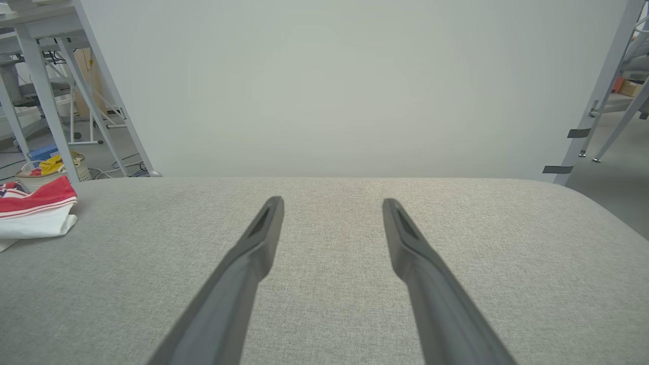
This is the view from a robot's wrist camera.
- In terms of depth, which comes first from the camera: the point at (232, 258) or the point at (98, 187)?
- the point at (232, 258)
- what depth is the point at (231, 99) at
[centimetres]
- 64.5 centimetres
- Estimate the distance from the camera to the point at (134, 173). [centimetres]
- 142.7 centimetres
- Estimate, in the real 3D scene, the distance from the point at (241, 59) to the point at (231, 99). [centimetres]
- 10.7 centimetres
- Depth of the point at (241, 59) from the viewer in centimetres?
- 58.7 centimetres
